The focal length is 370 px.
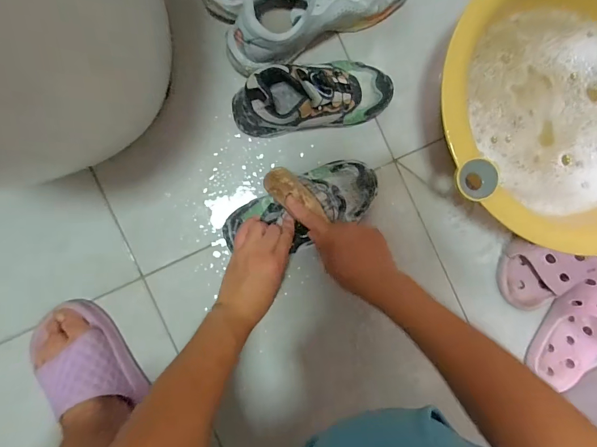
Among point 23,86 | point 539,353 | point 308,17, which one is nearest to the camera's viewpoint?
point 23,86

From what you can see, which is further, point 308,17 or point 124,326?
point 124,326

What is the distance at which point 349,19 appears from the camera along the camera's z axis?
0.468m

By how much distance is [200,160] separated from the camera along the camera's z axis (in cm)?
52.4

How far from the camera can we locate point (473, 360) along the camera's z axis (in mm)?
334

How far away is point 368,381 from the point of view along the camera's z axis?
1.772 feet

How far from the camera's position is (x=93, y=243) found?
1.729 feet

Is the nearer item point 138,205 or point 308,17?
point 308,17

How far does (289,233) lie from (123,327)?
0.269 metres

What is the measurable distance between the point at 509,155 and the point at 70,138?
55.3 cm

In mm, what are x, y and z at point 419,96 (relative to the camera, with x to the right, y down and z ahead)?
(180, -189, 526)

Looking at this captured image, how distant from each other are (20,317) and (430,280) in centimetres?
58.2

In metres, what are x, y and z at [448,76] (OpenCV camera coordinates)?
(0.171, -0.167, 0.400)

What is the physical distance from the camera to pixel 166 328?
1.716ft

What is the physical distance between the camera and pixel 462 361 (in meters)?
0.339

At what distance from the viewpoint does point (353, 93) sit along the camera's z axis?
476 mm

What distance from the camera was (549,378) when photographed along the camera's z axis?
55.7 centimetres

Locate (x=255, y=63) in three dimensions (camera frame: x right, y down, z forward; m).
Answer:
(-0.056, -0.212, 0.468)

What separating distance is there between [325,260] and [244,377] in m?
0.216

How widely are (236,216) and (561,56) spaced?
1.632ft

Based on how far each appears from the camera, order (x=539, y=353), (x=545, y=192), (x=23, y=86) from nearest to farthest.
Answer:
(x=23, y=86), (x=545, y=192), (x=539, y=353)

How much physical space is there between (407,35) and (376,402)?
536 mm

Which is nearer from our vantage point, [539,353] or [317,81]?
[317,81]
